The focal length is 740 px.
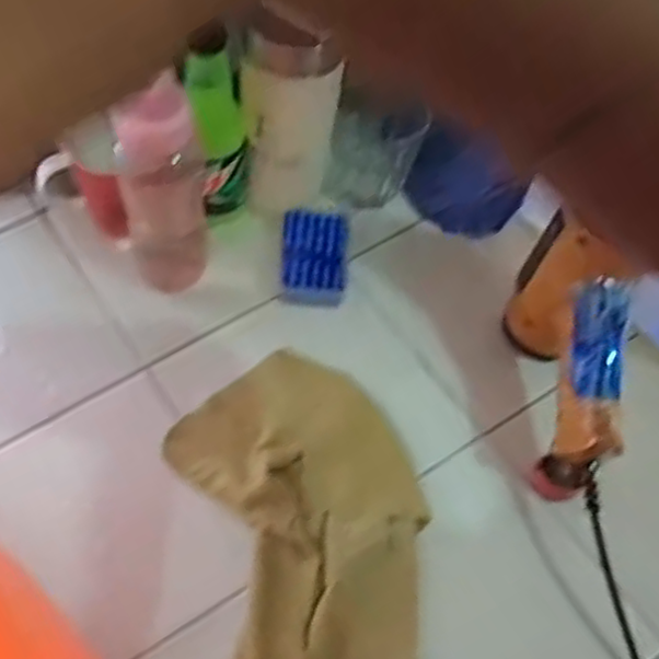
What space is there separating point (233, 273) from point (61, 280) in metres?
0.16

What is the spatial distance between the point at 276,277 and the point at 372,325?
0.313 ft

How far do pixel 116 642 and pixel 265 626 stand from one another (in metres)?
0.11

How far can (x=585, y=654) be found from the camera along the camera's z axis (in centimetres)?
54.9

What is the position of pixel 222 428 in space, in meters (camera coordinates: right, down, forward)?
(-0.087, 0.081, 0.591)

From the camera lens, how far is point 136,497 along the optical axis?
0.57 m

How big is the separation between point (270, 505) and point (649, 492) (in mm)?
292

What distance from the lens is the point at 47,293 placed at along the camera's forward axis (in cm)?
64.5

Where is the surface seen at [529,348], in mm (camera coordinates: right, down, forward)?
(167, 18, 651)

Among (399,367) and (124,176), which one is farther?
(399,367)

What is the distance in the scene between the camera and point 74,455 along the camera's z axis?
57.4cm

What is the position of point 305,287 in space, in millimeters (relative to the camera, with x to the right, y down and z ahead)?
(-22, -36, 663)

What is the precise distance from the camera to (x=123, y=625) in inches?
20.31

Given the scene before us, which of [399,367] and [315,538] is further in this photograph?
[399,367]

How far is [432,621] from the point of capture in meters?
0.60

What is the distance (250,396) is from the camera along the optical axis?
60.2cm

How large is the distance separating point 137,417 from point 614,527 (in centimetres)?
39.3

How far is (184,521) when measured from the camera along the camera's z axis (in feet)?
1.85

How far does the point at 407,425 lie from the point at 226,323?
179mm

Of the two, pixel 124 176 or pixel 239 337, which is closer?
pixel 124 176

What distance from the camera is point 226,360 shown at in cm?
62.6
